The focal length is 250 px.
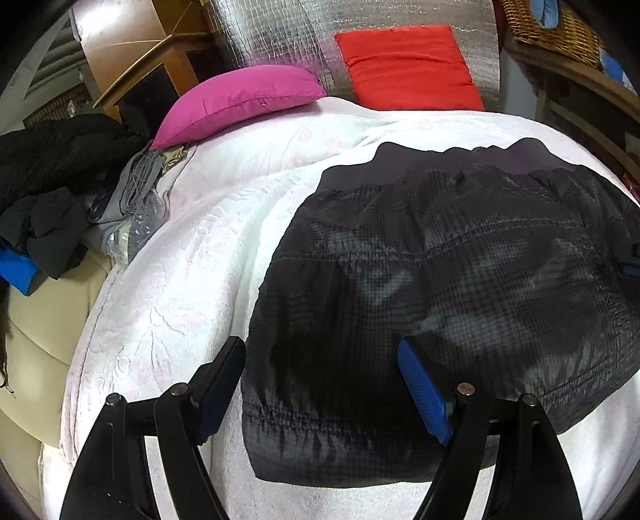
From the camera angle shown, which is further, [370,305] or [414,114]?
[414,114]

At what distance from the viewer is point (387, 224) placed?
0.170 meters

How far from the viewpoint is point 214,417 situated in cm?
6.9

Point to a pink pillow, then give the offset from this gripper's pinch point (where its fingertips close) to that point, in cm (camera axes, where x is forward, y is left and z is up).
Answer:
[239, 100], offset (22.9, 14.8, 36.1)

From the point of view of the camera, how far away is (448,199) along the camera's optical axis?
0.154 m

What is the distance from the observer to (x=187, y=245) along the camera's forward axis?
0.342m

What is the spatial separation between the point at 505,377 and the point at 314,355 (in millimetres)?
98

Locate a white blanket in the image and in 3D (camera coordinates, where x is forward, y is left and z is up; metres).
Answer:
(192, 280), at (0.281, 0.159, -0.008)

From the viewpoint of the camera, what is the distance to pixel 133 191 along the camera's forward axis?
0.388 meters

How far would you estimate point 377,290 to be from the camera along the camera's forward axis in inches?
5.82

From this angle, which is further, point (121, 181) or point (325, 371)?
point (121, 181)

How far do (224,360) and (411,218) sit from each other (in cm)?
14.9

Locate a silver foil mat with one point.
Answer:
(279,31)

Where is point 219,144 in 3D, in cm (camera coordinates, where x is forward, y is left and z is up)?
(43.9, 21.1, 27.5)

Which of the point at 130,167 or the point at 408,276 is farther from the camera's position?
the point at 130,167

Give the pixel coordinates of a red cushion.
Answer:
(407,67)

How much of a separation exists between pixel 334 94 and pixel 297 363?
2.760 feet

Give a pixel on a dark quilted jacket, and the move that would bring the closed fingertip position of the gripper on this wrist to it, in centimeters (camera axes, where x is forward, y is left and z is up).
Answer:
(440, 280), offset (0.0, -7.1, 3.1)

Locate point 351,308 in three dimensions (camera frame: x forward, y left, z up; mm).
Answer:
(143, -19, -20)

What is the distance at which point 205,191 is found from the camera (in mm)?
468

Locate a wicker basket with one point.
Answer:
[551, 28]

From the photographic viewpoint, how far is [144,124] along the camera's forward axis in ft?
1.507

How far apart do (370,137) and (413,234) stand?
345 mm
